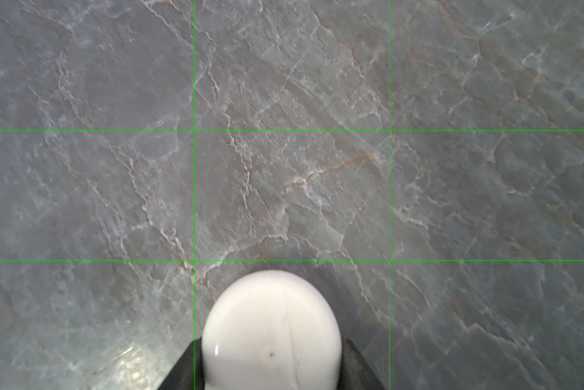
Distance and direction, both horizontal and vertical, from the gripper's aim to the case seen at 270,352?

The offset is 2 millimeters to the right and 11 millimeters up.

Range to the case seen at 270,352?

It's 83 millimeters away.

